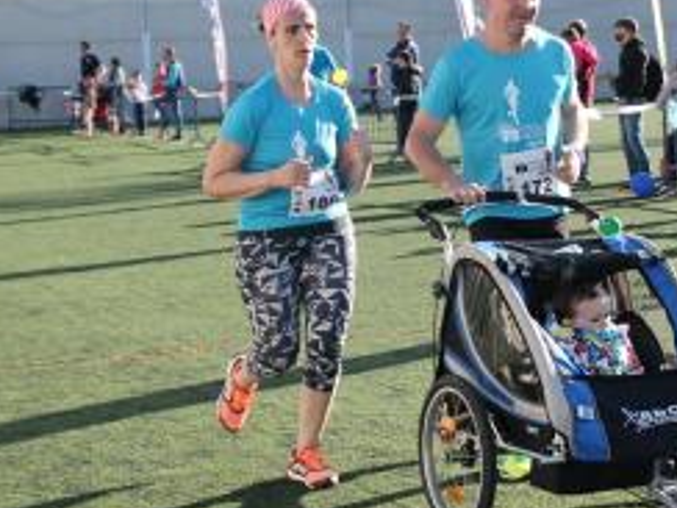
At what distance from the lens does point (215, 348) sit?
10630 millimetres

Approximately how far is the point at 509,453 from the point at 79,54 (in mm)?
36525

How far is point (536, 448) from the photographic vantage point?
592 centimetres

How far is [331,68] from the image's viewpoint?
1677 centimetres

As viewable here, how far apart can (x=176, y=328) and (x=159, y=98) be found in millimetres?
23495

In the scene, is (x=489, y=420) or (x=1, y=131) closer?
(x=489, y=420)

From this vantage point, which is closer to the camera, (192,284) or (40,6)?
(192,284)

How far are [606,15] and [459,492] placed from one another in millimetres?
40033

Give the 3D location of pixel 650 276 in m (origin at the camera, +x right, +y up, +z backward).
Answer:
(1.10, -0.08, -6.12)

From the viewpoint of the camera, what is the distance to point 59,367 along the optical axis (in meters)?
10.2

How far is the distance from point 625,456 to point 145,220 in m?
13.5

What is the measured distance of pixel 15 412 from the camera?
8980 mm

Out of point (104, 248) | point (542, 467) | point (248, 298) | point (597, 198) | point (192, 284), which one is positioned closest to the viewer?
point (542, 467)

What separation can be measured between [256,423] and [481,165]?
7.69 ft

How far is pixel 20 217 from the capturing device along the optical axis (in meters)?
19.8

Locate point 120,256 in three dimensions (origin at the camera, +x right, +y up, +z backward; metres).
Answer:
(-1.93, -0.03, -15.72)

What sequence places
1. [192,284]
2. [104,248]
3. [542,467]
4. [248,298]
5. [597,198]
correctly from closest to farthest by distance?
[542,467]
[248,298]
[192,284]
[104,248]
[597,198]

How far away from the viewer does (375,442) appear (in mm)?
7919

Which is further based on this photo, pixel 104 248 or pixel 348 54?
pixel 348 54

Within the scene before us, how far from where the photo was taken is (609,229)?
6089mm

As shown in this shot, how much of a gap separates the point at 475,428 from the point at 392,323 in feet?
16.6

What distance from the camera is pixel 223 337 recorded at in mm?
11036

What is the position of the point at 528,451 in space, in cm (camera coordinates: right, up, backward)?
(65, -67, -597)
